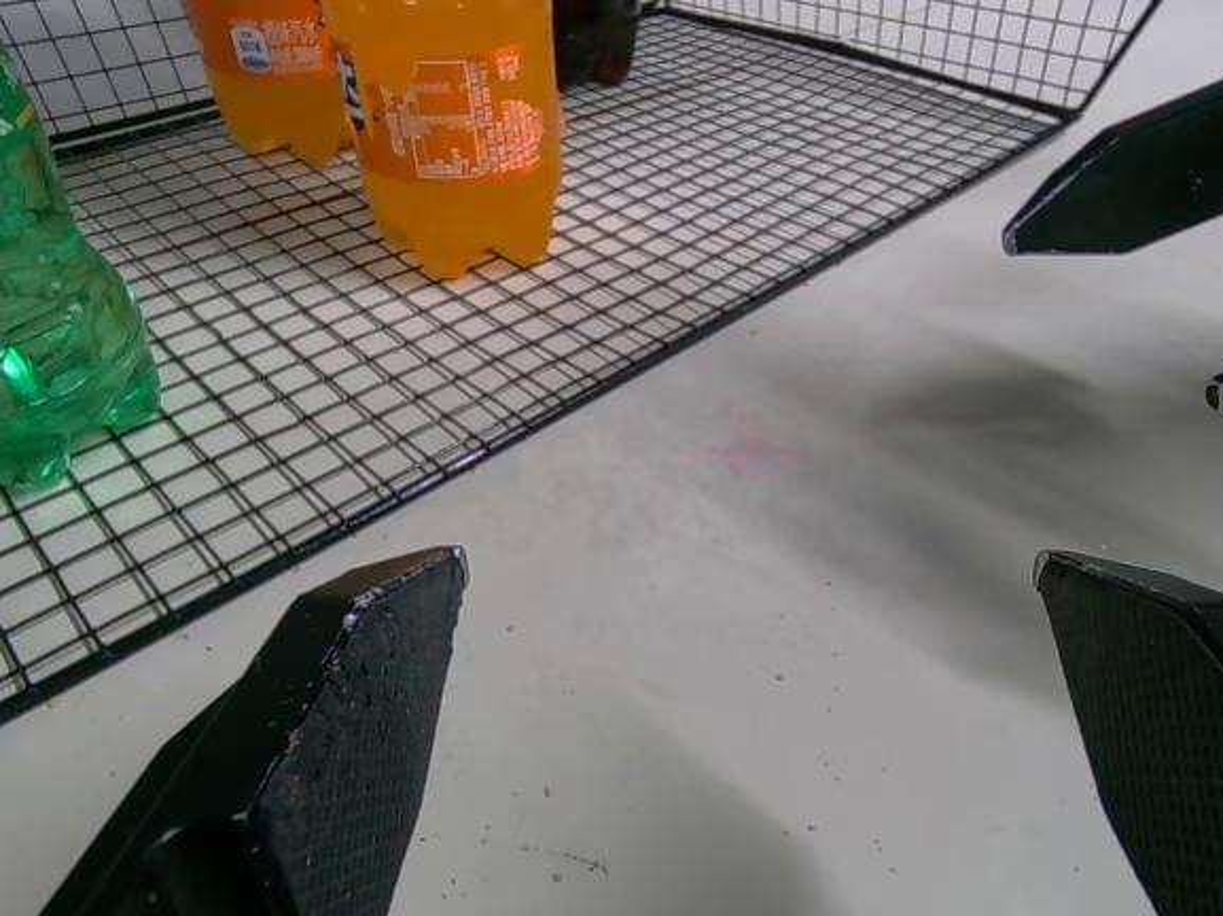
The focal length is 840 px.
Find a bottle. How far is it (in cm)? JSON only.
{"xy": [450, 79], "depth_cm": 22.5}
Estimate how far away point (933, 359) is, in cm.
24.1
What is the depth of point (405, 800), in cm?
8.3
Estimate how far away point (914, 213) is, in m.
0.31
